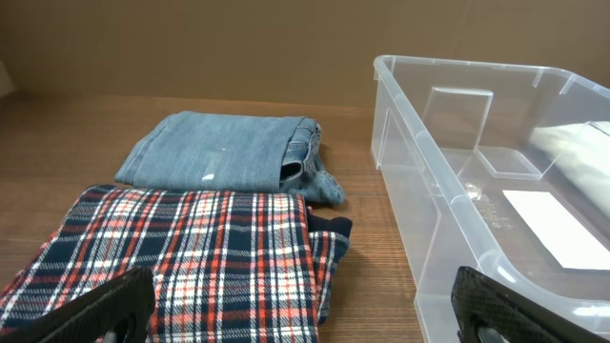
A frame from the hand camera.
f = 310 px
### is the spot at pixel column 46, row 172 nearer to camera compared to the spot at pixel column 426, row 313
No.

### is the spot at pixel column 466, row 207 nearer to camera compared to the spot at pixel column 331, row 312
Yes.

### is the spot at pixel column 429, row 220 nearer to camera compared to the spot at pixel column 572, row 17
Yes.

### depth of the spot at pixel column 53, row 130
19 inches.

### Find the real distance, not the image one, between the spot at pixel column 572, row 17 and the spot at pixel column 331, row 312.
25 inches.

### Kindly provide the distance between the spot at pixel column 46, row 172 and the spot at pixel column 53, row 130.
5 inches.

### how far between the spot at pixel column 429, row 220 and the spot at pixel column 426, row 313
3 inches.

